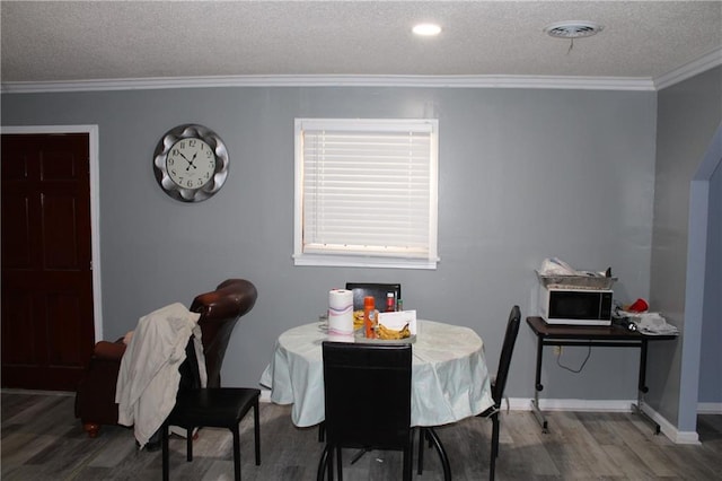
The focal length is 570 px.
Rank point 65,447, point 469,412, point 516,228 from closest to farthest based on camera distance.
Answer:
point 469,412 < point 65,447 < point 516,228

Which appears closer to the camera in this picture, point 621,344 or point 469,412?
point 469,412

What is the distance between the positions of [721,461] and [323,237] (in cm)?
303

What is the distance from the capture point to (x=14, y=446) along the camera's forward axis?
3684mm

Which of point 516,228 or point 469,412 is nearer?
point 469,412

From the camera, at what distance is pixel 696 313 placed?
3828mm

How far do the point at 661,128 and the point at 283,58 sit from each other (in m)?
2.78

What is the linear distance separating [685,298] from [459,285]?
1523mm

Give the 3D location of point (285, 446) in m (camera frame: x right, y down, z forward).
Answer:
(-0.49, 1.33, 3.72)

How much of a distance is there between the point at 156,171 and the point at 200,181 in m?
0.36

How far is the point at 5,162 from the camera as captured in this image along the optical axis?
468cm

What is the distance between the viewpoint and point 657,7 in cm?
265

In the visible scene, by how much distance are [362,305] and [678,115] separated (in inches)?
100

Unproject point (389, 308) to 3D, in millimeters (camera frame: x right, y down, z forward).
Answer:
(176, 417, 3502)

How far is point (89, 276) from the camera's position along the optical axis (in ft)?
15.3

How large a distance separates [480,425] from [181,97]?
334 cm

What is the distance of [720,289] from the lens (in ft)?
14.0

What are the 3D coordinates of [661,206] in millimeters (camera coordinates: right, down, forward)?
(2201, -252, 4199)

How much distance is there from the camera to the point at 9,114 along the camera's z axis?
184 inches

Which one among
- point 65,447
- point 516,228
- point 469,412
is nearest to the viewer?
point 469,412

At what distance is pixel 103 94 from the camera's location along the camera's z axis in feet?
14.9

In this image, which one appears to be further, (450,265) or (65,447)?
(450,265)

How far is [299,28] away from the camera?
3070 mm
